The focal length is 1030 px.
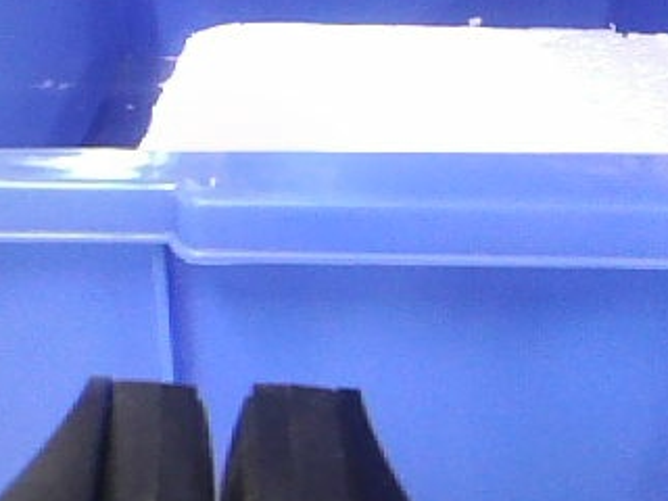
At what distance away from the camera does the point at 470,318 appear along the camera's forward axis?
242mm

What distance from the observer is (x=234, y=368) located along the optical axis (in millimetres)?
247

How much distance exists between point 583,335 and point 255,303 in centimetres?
7.5

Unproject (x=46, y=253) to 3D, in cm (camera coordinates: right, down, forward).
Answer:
(-6.3, 0.1, 22.3)

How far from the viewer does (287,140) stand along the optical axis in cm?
43.0

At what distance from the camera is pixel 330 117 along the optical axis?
0.435m

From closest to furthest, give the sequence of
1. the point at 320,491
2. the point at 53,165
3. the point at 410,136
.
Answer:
1. the point at 320,491
2. the point at 53,165
3. the point at 410,136

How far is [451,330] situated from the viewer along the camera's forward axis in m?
0.244

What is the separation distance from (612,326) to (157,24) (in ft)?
1.601

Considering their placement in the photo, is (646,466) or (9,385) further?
(646,466)

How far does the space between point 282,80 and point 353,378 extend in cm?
23.9

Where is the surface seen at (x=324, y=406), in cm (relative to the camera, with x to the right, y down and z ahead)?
(-0.1, 1.6, 10.9)

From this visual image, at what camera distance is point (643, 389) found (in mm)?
257

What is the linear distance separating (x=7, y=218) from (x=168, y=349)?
5.3 cm

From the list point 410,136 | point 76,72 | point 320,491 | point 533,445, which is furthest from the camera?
point 76,72

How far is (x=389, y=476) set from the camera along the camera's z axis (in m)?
0.099

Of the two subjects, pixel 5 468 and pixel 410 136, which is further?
pixel 410 136

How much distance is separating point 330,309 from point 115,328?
0.050m

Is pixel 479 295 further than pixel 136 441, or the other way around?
pixel 479 295

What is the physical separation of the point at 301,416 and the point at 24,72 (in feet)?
1.205

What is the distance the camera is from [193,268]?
227mm

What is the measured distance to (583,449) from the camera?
0.268 meters

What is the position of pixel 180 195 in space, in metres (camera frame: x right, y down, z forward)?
(-0.030, -0.011, 0.202)
